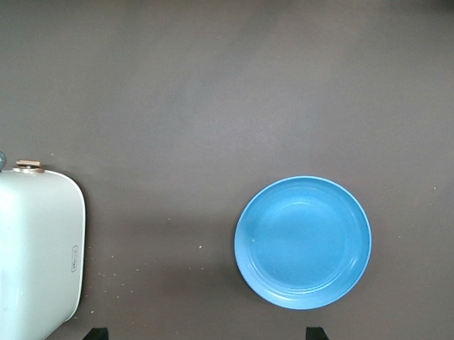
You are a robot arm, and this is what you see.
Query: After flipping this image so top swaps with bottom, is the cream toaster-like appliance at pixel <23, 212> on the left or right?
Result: left
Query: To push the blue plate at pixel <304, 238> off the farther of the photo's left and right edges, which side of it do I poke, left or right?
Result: right
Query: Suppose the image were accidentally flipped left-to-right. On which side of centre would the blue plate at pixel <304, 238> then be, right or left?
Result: left
